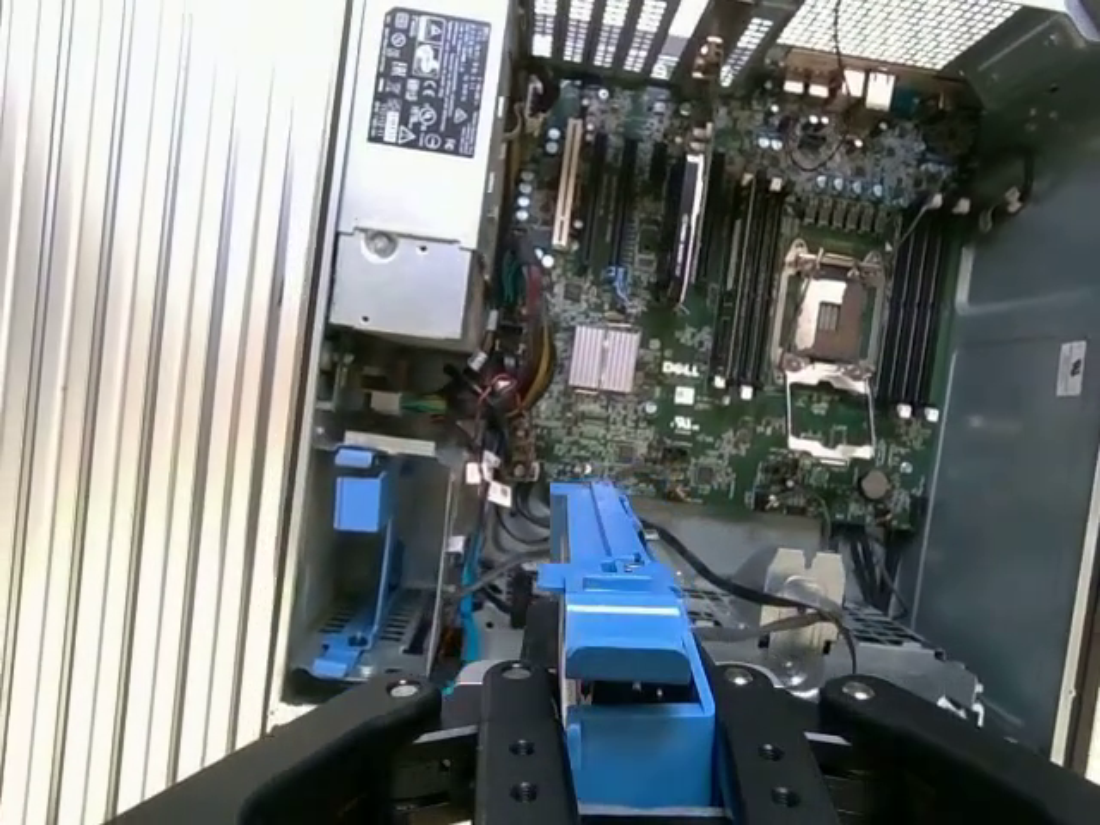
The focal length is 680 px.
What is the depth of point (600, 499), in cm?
19.2
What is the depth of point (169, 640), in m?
0.483
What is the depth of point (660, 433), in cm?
48.2
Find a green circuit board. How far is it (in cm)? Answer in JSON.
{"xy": [678, 439], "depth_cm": 48.3}
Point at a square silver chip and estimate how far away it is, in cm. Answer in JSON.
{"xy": [605, 351], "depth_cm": 47.1}
